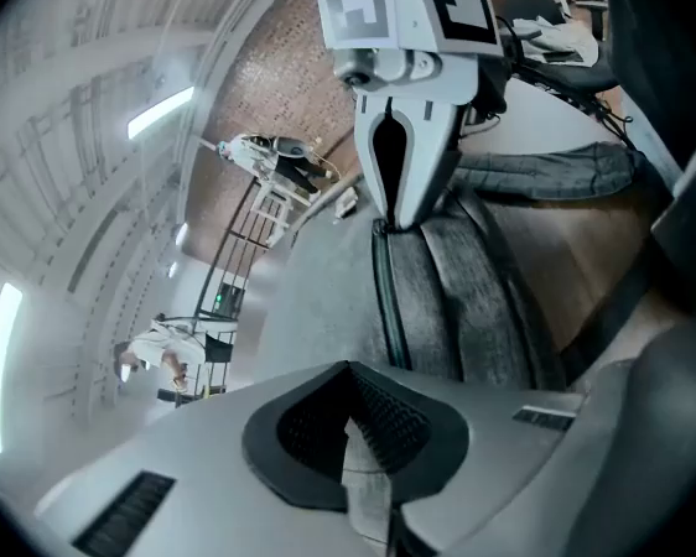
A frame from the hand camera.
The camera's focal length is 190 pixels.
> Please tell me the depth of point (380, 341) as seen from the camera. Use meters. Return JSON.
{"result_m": 0.115}
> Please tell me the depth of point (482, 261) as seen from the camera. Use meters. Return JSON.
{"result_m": 0.108}
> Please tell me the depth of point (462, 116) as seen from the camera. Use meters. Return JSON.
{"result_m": 0.077}
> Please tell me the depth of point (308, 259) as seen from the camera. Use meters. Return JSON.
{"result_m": 0.238}
